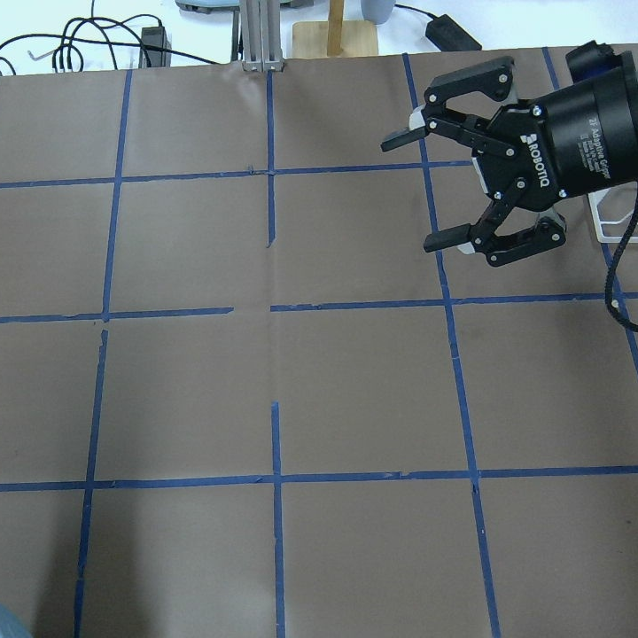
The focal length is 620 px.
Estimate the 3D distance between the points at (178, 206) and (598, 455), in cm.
67.7
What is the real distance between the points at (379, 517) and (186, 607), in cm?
25.5
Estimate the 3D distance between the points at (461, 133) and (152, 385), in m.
0.54
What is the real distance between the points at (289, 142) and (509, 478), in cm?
59.8
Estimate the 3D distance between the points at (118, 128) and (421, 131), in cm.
70.0
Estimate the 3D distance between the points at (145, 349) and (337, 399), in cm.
27.4
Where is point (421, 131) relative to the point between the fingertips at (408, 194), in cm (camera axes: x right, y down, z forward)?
-0.1, -3.8, -4.5
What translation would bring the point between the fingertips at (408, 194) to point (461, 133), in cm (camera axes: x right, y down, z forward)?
2.3, -3.1, -6.2
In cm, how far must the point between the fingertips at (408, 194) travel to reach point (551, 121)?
12.7
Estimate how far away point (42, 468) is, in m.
0.80
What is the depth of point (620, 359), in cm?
83.0
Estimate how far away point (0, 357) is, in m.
0.88
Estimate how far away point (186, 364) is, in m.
0.86
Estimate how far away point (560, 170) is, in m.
0.41
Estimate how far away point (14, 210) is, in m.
0.98
